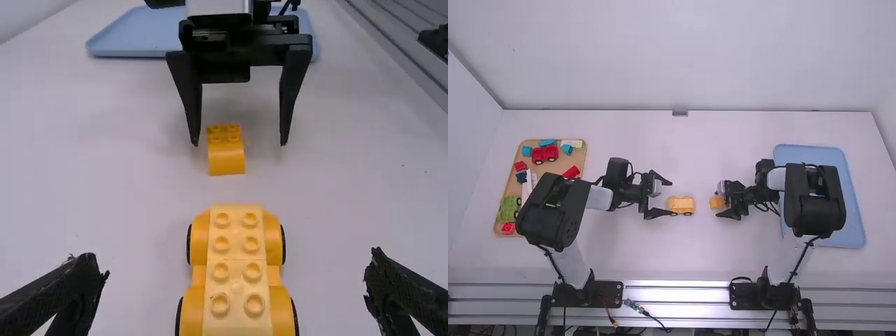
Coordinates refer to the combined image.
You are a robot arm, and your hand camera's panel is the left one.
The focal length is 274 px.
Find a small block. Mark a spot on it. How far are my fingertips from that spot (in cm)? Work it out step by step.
Where the fingertips would meet: pixel (231, 269), depth ≈ 9.5 cm
Small block: pixel (226, 161), depth ≈ 23.9 cm
Forward = object depth − fingertip depth = 23.9 − 9.5 = 14.4 cm
Right of the fingertips ≈ -0.4 cm
Down from the fingertips ≈ -4.3 cm
Total distance = √(forward² + right² + down²) = √(14.4² + (-0.4)² + (-4.3)²) = 15.0 cm
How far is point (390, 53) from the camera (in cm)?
43.9
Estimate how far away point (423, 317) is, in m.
0.068
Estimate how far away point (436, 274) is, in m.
0.180
